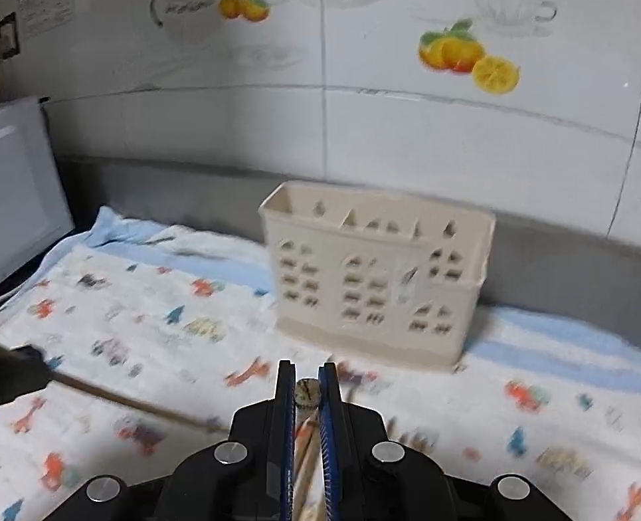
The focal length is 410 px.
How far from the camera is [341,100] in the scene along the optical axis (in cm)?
40.9

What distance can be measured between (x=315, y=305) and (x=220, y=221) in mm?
214

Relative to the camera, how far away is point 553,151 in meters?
0.347

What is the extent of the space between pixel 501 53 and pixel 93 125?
0.586m

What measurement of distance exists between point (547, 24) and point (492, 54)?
0.212 ft

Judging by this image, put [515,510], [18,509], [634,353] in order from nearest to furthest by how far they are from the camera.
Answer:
[515,510] < [18,509] < [634,353]

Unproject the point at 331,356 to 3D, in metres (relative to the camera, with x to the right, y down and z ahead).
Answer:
(0.011, 0.093, 0.389)

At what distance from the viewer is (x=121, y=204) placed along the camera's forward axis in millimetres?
588

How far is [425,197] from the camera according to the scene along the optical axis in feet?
1.413

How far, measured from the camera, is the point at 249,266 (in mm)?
500

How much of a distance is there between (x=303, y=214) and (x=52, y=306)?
0.353m

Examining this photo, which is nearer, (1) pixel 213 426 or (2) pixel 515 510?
(2) pixel 515 510

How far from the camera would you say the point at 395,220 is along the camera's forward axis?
366 mm

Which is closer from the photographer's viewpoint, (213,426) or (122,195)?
(213,426)

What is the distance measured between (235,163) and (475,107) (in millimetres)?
297

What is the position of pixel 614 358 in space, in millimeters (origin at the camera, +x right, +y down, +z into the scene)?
(330, 106, 361)

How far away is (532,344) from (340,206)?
0.822ft

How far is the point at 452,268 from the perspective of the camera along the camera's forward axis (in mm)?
367

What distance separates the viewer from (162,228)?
55.6cm

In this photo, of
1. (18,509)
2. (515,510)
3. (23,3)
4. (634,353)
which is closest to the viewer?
(515,510)

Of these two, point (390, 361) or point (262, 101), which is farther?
point (262, 101)

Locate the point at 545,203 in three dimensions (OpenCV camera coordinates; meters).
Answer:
(0.234, -0.061, 0.377)

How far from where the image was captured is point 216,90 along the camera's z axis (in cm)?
45.5
